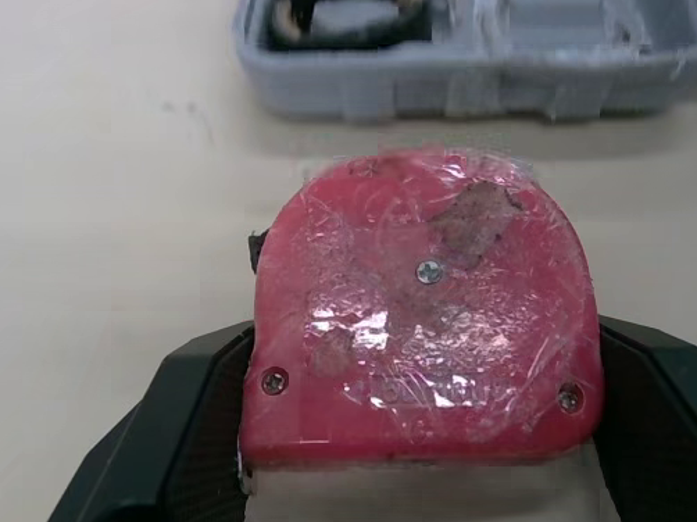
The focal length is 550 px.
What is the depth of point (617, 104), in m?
0.13
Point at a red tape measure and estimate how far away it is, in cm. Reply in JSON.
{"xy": [420, 304], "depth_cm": 8.7}
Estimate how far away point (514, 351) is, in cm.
8.3
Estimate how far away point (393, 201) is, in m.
0.10
